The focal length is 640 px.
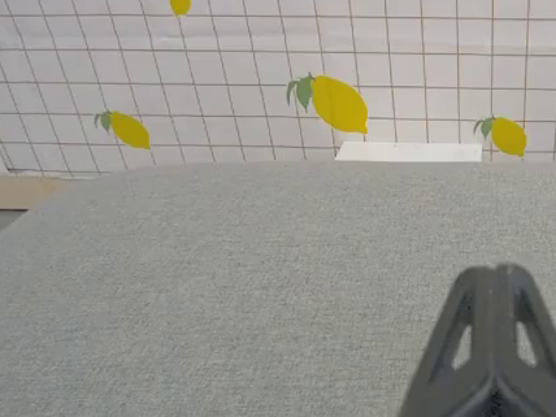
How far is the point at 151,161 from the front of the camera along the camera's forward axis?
1.111 metres

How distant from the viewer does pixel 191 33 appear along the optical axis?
3.201 ft

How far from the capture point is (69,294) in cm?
37.7

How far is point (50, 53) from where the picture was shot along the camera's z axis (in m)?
1.058

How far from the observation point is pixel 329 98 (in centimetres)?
96.5

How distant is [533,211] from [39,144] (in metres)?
0.951

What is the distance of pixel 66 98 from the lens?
3.586ft

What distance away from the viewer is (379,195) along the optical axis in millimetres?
407

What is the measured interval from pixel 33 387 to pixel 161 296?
0.070 metres

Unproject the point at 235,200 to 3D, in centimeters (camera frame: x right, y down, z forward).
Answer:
(-2.5, -0.5, 43.7)

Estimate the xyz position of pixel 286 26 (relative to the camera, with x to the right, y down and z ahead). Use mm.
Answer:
(16, -254, 929)

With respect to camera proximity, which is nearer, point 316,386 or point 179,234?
point 316,386

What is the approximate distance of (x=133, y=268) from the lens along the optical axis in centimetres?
38.3

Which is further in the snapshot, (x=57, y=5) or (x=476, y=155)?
(x=57, y=5)

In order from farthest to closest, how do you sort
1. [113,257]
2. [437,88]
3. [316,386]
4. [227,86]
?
[227,86] → [437,88] → [113,257] → [316,386]

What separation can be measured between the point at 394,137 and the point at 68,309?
0.685 metres

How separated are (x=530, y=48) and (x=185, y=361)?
2.365ft

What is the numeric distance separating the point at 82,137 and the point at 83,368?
0.851 meters

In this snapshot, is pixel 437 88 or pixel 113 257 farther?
pixel 437 88

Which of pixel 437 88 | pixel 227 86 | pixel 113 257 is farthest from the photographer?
pixel 227 86

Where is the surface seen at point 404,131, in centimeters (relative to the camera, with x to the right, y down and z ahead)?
(18.9, -11.9, 95.9)

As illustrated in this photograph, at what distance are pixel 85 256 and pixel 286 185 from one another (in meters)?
0.126

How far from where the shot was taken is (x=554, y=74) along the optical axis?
33.26 inches
